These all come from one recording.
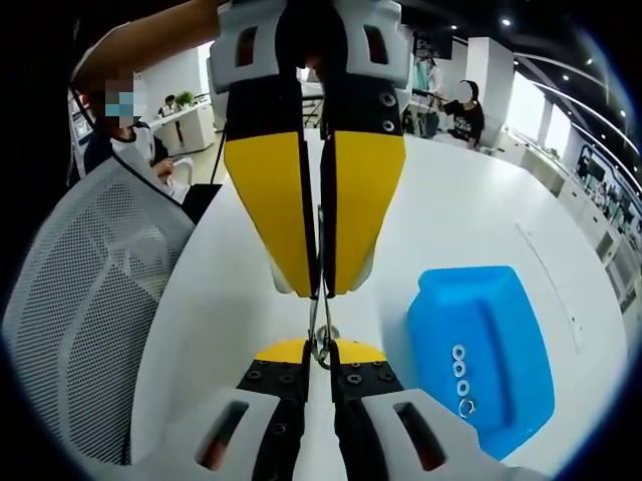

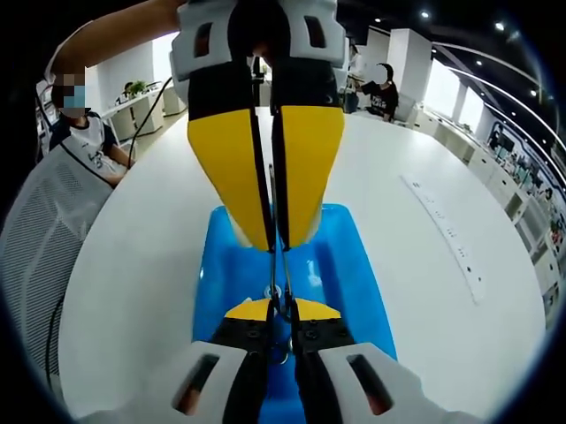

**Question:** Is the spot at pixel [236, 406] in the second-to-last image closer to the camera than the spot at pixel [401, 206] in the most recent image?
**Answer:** Yes

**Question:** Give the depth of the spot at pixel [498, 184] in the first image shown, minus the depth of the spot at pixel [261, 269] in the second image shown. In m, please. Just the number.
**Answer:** 0.235

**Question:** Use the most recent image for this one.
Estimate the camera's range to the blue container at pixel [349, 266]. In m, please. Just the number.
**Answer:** 0.157

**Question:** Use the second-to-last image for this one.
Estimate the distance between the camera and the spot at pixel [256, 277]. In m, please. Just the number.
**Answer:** 0.211

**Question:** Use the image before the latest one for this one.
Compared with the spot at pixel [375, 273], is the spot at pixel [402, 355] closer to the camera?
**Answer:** Yes

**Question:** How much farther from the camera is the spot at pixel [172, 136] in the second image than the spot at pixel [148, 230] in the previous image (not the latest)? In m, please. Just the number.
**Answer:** 0.213

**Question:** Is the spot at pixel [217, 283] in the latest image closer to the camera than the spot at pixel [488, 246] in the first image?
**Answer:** Yes

